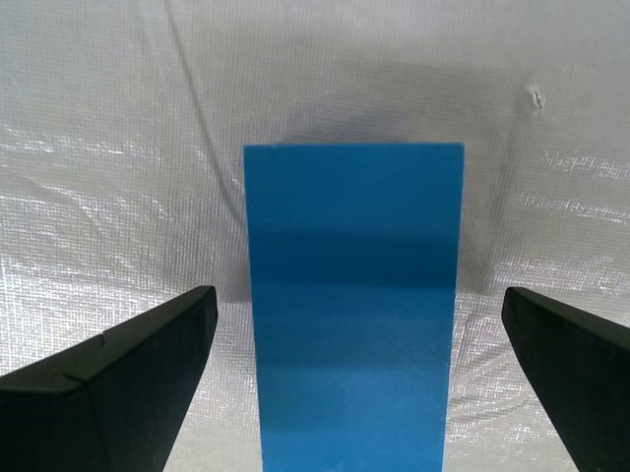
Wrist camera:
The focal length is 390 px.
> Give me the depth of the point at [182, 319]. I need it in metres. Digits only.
0.085
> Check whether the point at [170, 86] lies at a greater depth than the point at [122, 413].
Yes
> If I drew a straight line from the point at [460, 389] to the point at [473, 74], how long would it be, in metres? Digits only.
0.096
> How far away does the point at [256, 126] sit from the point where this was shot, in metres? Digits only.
0.105
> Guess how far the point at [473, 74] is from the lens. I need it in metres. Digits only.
0.102
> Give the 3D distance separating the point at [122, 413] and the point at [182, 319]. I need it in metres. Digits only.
0.023
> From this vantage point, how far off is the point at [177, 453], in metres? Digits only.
0.129
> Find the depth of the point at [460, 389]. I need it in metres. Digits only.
0.125
